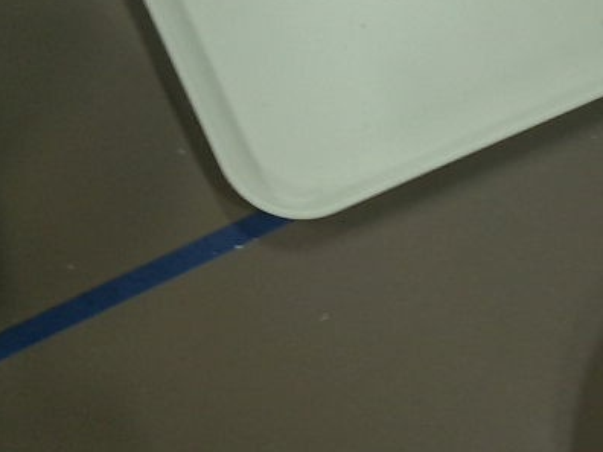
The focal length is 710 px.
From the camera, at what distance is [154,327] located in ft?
0.936

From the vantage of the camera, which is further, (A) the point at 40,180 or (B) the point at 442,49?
(B) the point at 442,49

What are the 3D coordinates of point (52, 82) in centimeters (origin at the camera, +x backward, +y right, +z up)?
(-29.5, -10.2, 5.8)

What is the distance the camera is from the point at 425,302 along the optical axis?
297 millimetres

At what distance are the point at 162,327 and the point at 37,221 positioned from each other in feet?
0.216

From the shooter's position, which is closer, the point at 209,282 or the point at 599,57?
the point at 209,282

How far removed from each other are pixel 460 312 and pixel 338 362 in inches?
2.22

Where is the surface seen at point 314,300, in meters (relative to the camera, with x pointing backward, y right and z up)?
(-0.293, 0.005, -0.031)

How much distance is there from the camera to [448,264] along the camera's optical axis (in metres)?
0.301

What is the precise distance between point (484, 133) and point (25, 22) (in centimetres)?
19.6

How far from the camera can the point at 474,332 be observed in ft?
0.976

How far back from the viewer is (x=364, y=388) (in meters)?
0.290

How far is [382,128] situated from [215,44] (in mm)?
78

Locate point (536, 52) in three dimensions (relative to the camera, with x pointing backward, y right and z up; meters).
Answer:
(-0.314, 0.103, 0.076)

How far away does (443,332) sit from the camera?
29.6cm

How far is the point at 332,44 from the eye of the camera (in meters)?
0.306

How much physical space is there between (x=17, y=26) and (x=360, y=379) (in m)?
0.202

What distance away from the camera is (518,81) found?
1.022 feet

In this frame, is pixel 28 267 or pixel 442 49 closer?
pixel 28 267

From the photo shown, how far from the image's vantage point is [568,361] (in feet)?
0.982

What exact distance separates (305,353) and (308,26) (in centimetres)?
13.8
